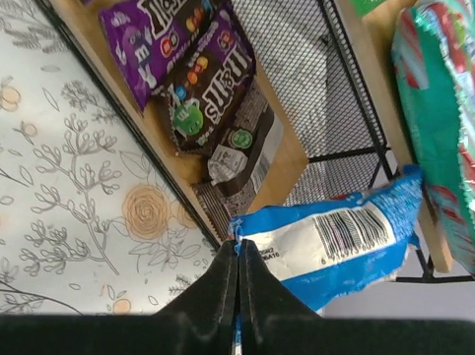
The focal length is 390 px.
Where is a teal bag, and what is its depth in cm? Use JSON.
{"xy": [441, 52], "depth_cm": 15.2}
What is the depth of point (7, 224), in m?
0.202
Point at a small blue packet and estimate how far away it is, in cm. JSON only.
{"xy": [326, 249], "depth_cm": 14.7}
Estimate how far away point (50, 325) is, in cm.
3.4
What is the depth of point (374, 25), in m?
0.152
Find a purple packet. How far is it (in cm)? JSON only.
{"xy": [204, 90], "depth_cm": 26.7}
